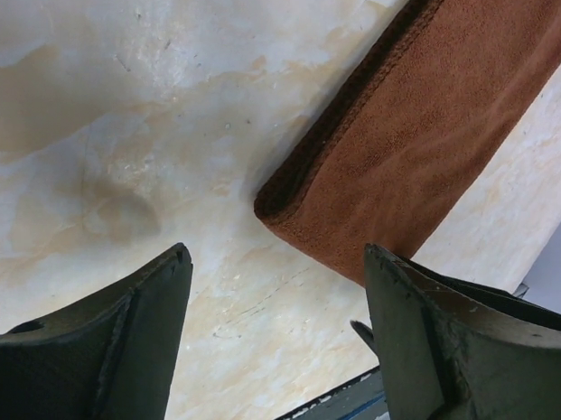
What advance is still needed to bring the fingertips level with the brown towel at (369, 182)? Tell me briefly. The gripper's remaining advance to be level with the brown towel at (369, 182) is 0.066 m.
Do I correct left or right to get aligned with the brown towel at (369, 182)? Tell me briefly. Measured against the claw, the brown towel at (369, 182) lies right.
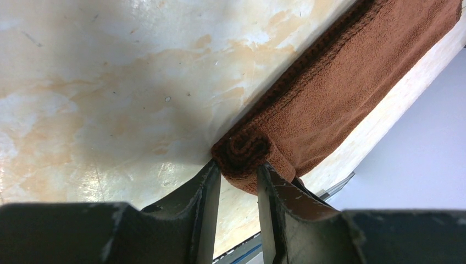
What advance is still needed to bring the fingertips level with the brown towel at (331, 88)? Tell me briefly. The gripper's remaining advance to be level with the brown towel at (331, 88) is 0.043 m.
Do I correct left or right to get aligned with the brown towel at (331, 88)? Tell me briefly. Measured against the claw, the brown towel at (331, 88) lies right.
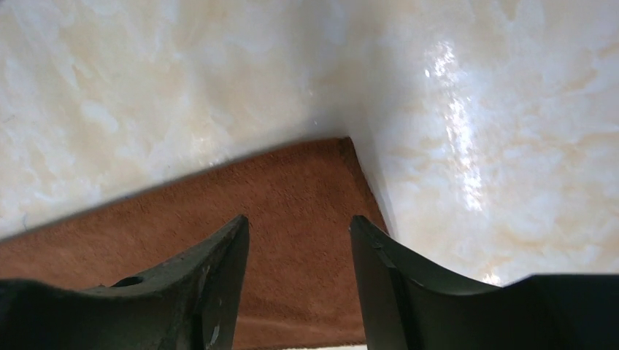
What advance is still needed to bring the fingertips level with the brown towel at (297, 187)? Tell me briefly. The gripper's remaining advance to be level with the brown towel at (297, 187) is 0.033 m.
